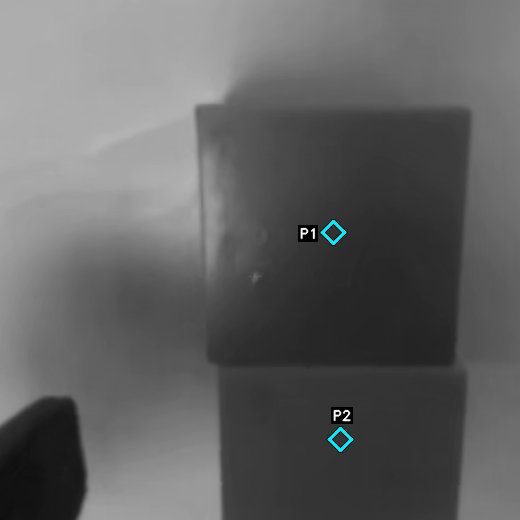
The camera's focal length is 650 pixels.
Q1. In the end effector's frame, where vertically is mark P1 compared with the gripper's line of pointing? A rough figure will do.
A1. up 43 mm

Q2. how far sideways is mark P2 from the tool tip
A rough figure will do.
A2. right 1 mm

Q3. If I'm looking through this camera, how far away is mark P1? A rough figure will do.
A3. about 92 mm

